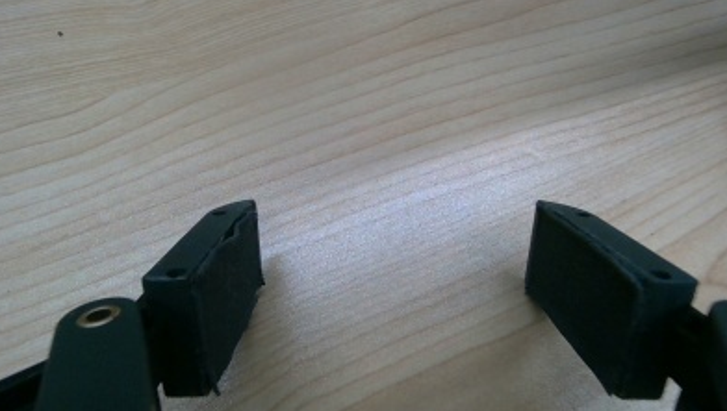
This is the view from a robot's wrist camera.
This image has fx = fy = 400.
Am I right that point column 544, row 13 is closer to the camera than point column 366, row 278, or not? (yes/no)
no
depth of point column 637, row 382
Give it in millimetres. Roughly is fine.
It's 66 mm away.
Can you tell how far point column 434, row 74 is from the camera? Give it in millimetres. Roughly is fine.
I'd say 144 mm.
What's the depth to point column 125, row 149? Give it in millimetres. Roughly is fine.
Looks like 126 mm.
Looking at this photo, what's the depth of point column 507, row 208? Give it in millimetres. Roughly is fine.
Close to 118 mm.
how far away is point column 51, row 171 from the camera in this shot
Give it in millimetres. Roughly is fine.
Around 122 mm.
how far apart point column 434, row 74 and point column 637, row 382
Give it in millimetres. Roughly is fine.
That's roughly 110 mm.
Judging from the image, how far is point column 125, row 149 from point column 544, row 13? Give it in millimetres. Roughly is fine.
That's roughly 163 mm.
